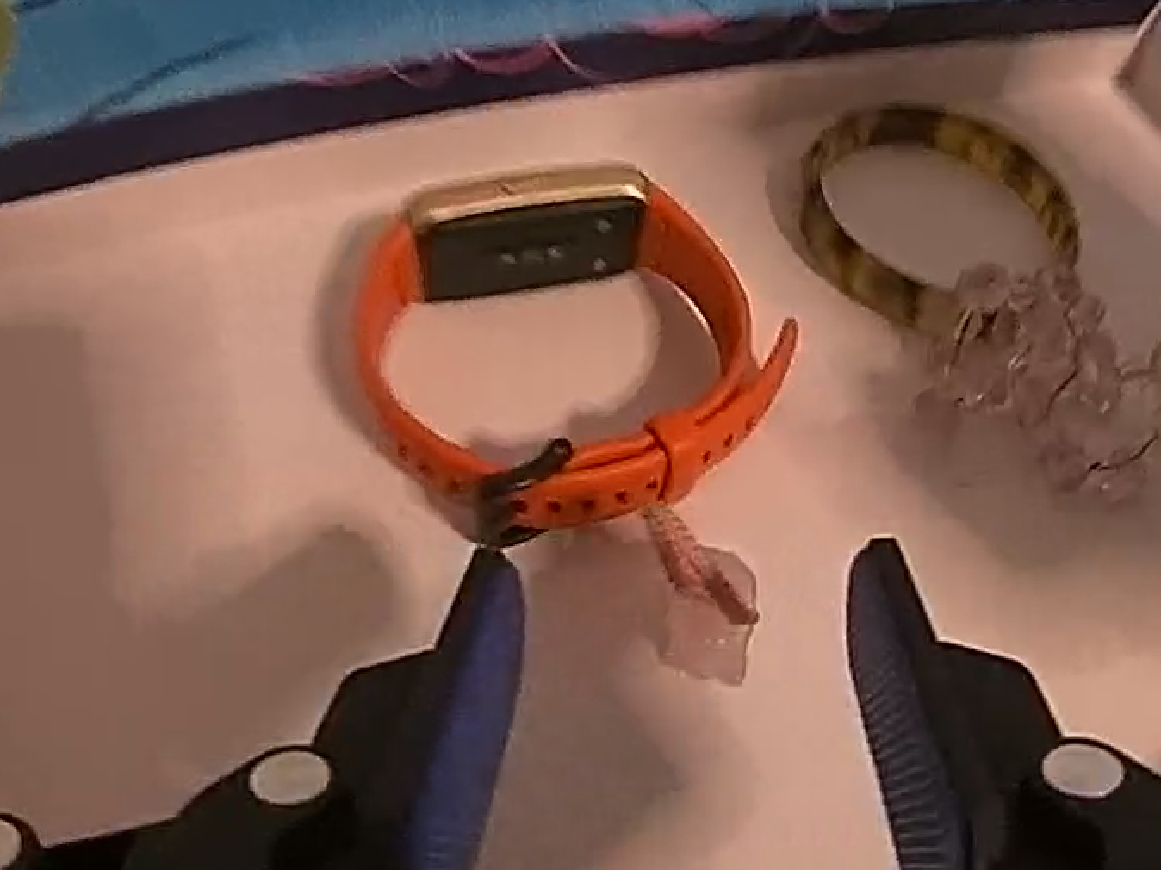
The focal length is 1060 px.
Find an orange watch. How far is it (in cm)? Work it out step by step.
Position in the image: (534, 229)
Edges: (410, 200), (691, 487)
Size in the image = √((691 − 410)² + (487 − 200)²) = 402 px
Real size ≈ 6.8 cm
Distance from the camera = focal length × real size ÷ size in the image = 1060 × 6.8 ÷ 402 = 17.9 cm
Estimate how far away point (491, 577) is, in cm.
11.2
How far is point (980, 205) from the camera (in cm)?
23.0
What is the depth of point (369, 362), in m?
0.165
